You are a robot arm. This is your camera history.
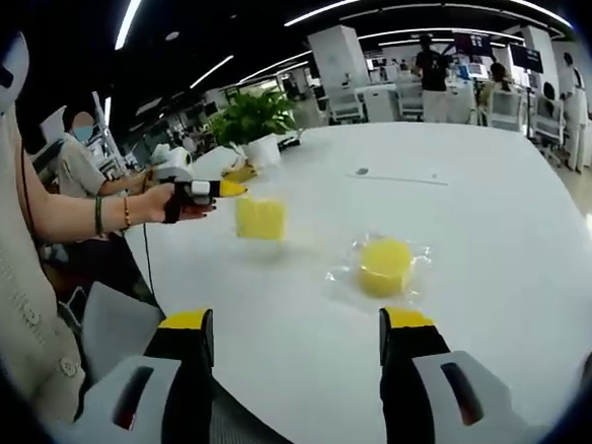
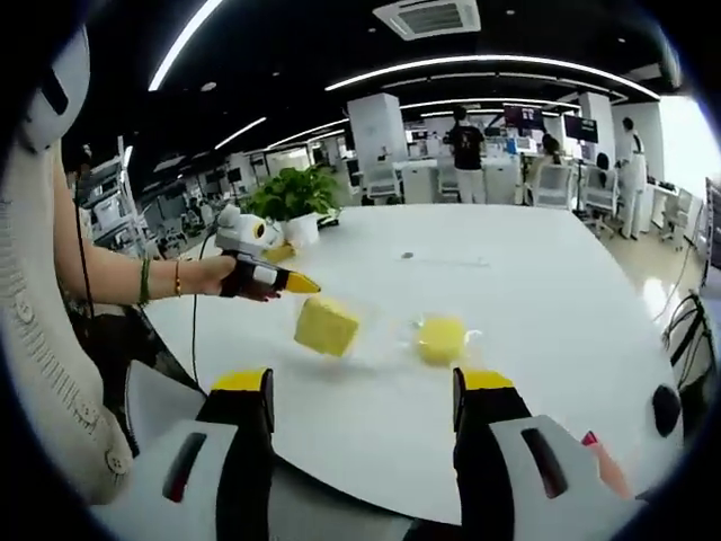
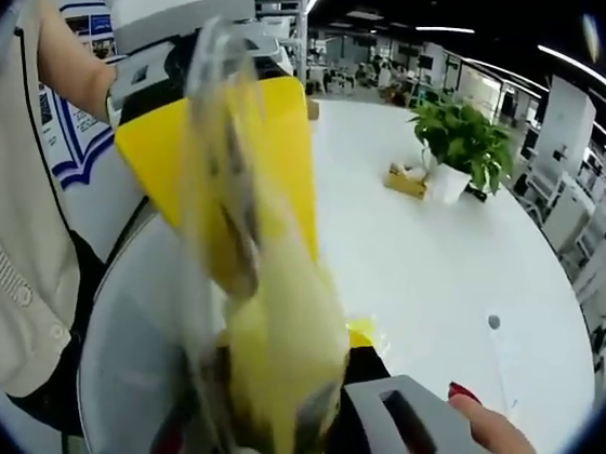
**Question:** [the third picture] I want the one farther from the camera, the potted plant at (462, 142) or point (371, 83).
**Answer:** Of the potted plant at (462, 142) and point (371, 83), the more remote from the camera is point (371, 83).

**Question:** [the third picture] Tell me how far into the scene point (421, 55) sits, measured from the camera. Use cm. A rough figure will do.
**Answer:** The z-distance from the camera to point (421, 55) is 375cm.

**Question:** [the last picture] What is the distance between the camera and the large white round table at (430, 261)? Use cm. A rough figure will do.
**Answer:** The large white round table at (430, 261) lies at roughly 48cm from the camera.

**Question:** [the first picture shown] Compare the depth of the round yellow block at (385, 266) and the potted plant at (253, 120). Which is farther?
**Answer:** Of the round yellow block at (385, 266) and the potted plant at (253, 120), the one with the larger depth is the potted plant.

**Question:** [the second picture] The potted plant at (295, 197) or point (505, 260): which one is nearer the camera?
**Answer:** Measured from the camera, the closer of the potted plant at (295, 197) and point (505, 260) is point (505, 260).

